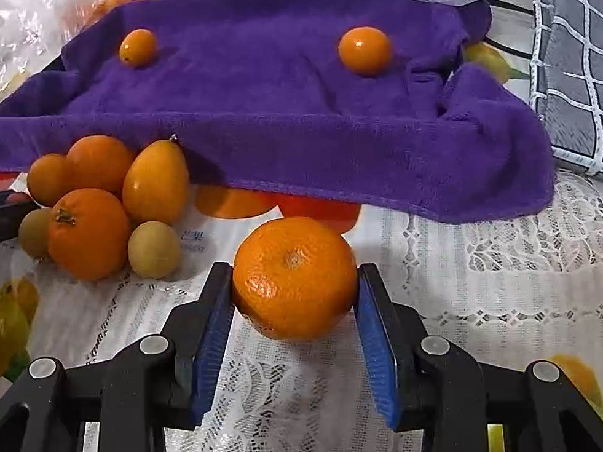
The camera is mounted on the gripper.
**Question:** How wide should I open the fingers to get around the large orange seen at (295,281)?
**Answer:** Roughly 3.7cm

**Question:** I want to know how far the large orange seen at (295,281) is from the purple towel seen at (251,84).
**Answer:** Roughly 17.1cm

